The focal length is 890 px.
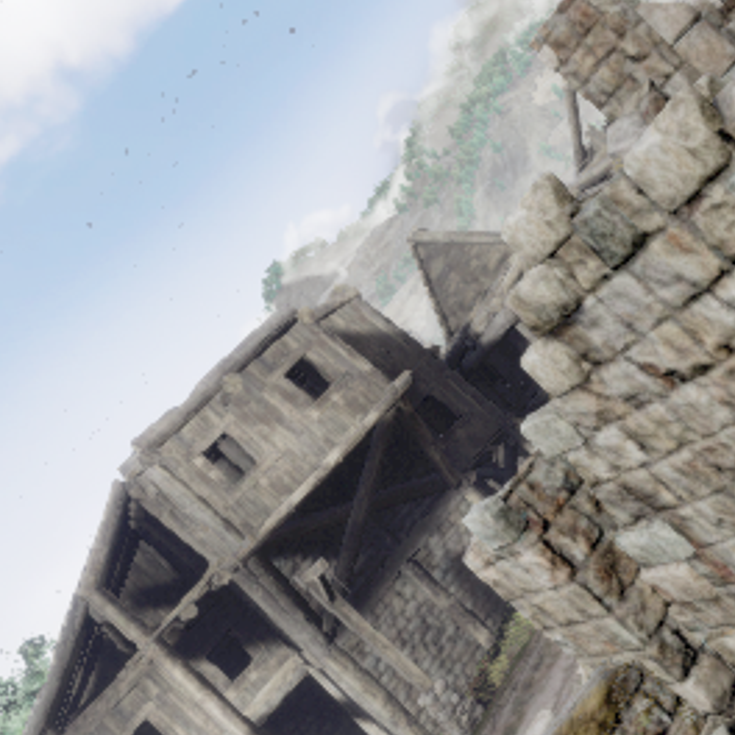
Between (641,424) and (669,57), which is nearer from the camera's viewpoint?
(641,424)

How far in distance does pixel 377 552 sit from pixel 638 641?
14.3 m

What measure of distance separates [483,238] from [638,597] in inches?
770

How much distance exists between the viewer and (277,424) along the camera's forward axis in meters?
19.8

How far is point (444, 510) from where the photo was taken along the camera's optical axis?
22.0 metres

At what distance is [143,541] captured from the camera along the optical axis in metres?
27.6

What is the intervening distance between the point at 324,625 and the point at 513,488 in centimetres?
1363

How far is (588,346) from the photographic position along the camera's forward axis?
18.9 feet

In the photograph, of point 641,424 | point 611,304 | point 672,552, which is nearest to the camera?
point 611,304

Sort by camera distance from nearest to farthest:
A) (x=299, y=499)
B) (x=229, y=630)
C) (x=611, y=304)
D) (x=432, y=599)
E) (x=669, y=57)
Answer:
(x=611, y=304) < (x=669, y=57) < (x=299, y=499) < (x=432, y=599) < (x=229, y=630)

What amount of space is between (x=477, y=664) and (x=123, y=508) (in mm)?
8606

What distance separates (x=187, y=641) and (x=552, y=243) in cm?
1948

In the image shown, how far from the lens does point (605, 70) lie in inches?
411

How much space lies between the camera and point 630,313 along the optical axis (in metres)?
5.23

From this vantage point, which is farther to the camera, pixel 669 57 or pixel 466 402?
pixel 466 402

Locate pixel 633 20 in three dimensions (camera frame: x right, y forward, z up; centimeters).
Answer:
(312, 986, 409)

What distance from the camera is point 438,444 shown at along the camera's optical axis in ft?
74.5

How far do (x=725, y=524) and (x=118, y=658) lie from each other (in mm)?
23365

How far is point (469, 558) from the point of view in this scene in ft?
28.0

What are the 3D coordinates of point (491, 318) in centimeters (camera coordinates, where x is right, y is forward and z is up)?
(362, 2488, 142)

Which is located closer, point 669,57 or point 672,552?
point 672,552

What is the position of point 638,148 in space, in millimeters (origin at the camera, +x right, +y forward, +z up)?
(1383, 4292, 1116)

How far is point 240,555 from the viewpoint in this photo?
18.7m
